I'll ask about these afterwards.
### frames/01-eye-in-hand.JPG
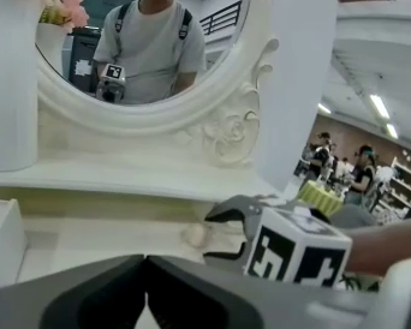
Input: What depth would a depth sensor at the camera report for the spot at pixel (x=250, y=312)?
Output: I'd say 49 mm.
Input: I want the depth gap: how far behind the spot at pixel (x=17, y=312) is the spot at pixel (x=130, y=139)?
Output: 294 mm, approximately.
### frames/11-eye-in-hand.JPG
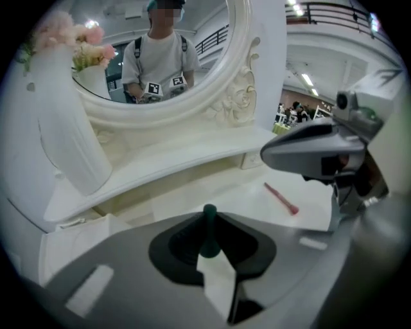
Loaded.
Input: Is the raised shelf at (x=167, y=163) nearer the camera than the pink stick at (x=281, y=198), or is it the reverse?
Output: the raised shelf
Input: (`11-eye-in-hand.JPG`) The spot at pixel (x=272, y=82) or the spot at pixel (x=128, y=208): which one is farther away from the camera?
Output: The spot at pixel (x=272, y=82), it's more distant.
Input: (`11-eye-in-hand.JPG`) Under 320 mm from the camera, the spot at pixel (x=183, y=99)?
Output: yes
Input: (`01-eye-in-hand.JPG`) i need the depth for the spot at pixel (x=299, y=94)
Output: Around 544 mm.
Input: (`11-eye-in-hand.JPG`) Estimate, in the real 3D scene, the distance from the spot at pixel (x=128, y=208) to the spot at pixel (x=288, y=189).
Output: Approximately 434 mm.
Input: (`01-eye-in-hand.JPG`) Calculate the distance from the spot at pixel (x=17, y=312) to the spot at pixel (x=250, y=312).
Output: Around 69 mm, point to point.
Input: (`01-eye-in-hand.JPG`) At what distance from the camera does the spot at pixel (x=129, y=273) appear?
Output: Close to 79 mm.
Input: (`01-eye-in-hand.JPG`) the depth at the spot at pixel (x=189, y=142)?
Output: Maybe 388 mm.
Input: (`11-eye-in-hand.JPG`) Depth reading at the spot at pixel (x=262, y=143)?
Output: Estimated at 246 mm.
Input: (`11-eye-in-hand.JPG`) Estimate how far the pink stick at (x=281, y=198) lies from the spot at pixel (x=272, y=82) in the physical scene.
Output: About 498 mm apart.
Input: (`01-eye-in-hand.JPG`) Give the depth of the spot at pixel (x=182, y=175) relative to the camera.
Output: Maybe 340 mm.
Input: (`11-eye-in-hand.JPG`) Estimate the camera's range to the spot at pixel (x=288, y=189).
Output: Around 234 mm.
